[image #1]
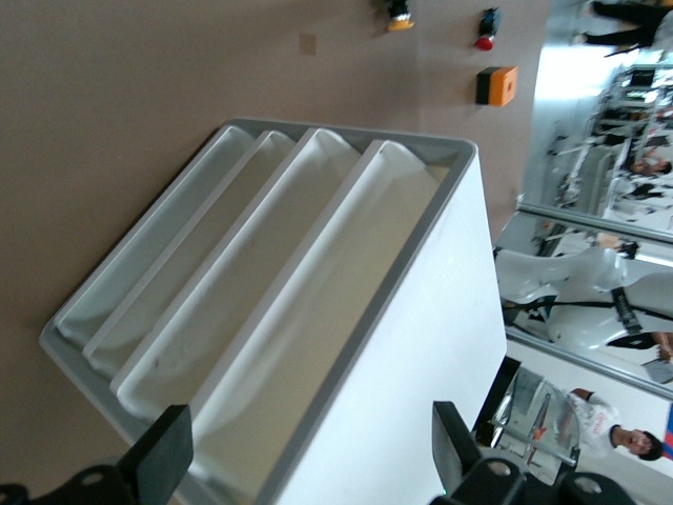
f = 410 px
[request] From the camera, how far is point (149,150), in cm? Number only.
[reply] 39.1
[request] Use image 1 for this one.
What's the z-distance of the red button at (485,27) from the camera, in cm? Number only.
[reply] 88.6
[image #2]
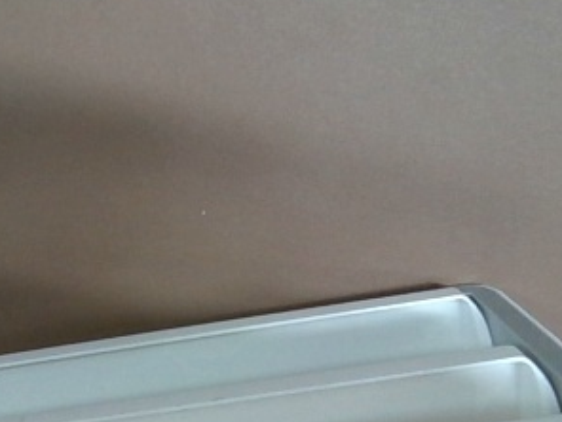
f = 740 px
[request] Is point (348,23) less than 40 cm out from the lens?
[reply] yes
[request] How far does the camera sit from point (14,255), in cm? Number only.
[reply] 32.0
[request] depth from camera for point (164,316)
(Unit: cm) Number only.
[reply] 33.6
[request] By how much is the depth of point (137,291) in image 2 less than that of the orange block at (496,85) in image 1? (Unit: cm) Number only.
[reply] 61.2
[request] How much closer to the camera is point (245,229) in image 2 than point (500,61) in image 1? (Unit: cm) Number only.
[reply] 71.5
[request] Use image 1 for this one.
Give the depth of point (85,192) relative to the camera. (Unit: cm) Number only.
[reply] 35.5
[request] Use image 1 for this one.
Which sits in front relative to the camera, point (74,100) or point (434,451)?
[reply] point (434,451)
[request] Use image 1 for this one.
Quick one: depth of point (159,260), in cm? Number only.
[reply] 34.6
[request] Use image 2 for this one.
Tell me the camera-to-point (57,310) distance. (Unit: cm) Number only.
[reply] 32.9
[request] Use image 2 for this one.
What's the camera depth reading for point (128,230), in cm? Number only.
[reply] 32.4
